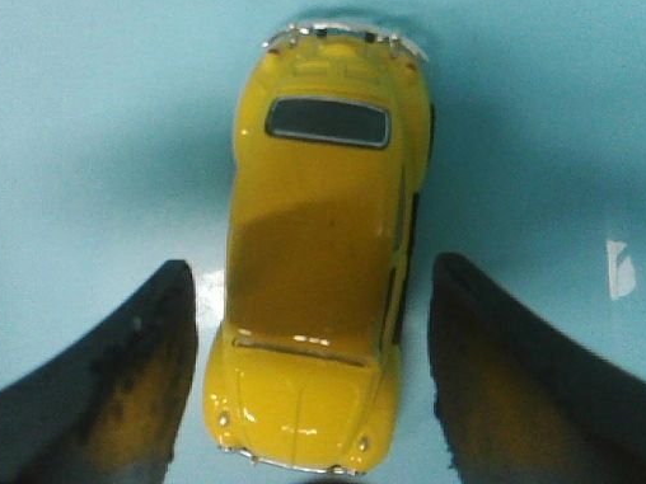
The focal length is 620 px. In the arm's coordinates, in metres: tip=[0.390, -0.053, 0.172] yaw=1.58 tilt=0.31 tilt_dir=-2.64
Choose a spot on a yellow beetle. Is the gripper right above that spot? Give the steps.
Yellow beetle: at (327, 305)
Where the gripper would land: (312, 309)
Gap right in the picture ≈ 0.003 m
Gap up in the picture ≈ 0.001 m
Picture right, in the arm's axes = (cos(yaw), sin(yaw)) = (cos(1.58), sin(1.58)) = (-0.009, 1.000)
Picture up, in the arm's axes = (-sin(yaw), cos(yaw)) = (-1.000, -0.009)
Move = gap right × picture right + gap up × picture up = 0.003 × (-0.009, 1.000) + 0.001 × (-1.000, -0.009) = (-0.001, 0.003) m
New position = tip + move = (0.390, -0.053) + (-0.001, 0.003) = (0.389, -0.050) m
Distance to move = √((-0.001)² + 0.003²) = 0.003 m
Lined up (within 0.02 m)? 0.003 < 0.02, so yes
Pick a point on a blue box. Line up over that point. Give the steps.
Blue box: at (52, 66)
Where the gripper would land: (312, 309)
Gap right in the picture ≈ -0.077 m
Gap up in the picture ≈ 0.049 m
Picture right, in the arm's axes = (cos(yaw), sin(yaw)) = (cos(1.58), sin(1.58)) = (-0.009, 1.000)
Picture up, in the arm's axes = (-sin(yaw), cos(yaw)) = (-1.000, -0.009)
Move = gap right × picture right + gap up × picture up = -0.077 × (-0.009, 1.000) + 0.049 × (-1.000, -0.009) = (-0.048, -0.077) m
New position = tip + move = (0.390, -0.053) + (-0.048, -0.077) = (0.342, -0.130) m
Distance to move = √((-0.048)² + (-0.077)²) = 0.091 m
Already lined up (within 0.02 m)? 0.091 ≥ 0.02, so no
